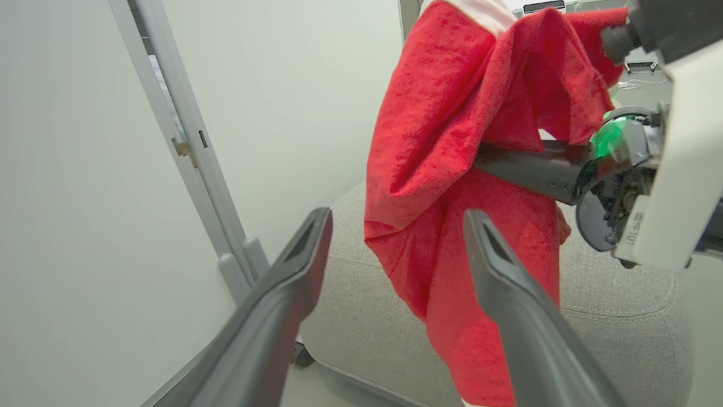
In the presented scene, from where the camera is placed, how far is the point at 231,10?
66.5 cm

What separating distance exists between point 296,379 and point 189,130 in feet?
1.711

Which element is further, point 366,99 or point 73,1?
point 366,99

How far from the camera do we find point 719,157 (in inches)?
3.73

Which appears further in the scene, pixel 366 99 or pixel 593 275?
pixel 366 99

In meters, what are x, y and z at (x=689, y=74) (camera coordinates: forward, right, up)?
(0.105, 0.117, 0.046)

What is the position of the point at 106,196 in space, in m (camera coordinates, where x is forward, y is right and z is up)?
(0.529, -0.392, 0.011)

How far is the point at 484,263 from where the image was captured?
86mm

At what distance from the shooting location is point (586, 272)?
0.330 meters

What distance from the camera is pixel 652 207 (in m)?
0.113

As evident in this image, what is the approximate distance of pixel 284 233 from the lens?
84.5cm

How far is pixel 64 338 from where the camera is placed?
1.625 feet

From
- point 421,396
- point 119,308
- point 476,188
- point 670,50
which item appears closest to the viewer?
point 670,50

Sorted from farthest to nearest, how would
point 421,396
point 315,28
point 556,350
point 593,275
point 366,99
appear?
1. point 366,99
2. point 315,28
3. point 421,396
4. point 593,275
5. point 556,350

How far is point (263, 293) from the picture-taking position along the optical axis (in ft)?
0.264

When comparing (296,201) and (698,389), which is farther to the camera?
(296,201)

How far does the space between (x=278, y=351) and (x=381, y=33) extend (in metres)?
1.224

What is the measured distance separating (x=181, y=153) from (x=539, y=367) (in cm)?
68.2

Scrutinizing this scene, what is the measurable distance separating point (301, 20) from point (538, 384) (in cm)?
92.0

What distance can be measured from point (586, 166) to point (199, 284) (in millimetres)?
700

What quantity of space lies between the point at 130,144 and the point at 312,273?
0.594m

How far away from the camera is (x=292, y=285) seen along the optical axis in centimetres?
8.4

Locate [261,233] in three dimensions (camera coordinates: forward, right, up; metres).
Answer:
(0.788, -0.230, -0.069)
